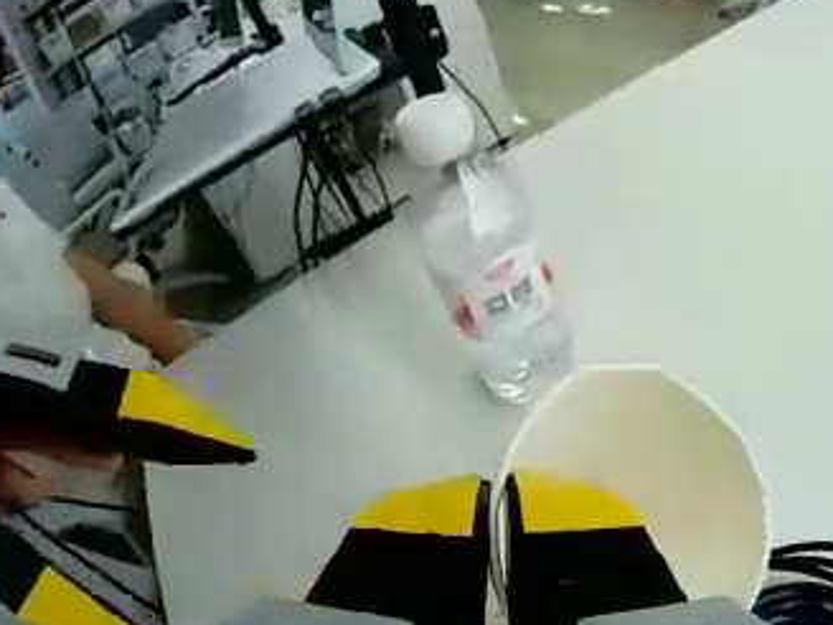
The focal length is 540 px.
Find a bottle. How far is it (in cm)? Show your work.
Position in the image: (493, 275)
Edge pixels: (431, 267), (529, 226)
Apparent size = sqrt((529 - 431)^2 + (267 - 226)^2) = 106 px
Actual size: about 4.7 cm
Distance = focal length * actual size / apparent size = 540 * 4.7 / 106 = 23.9 cm
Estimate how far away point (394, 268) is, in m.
0.440
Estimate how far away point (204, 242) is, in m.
2.272
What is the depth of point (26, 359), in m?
0.133
